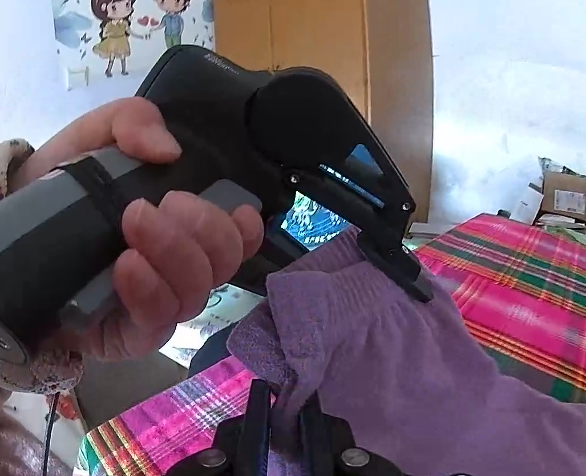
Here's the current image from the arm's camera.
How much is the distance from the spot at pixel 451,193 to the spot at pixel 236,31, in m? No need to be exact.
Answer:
1.2 m
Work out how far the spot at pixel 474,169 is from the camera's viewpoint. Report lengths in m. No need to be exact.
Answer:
1.4 m
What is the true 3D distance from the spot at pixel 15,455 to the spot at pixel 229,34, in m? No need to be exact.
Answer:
1.7 m
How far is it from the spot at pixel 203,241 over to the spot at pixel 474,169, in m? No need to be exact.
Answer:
1.5 m
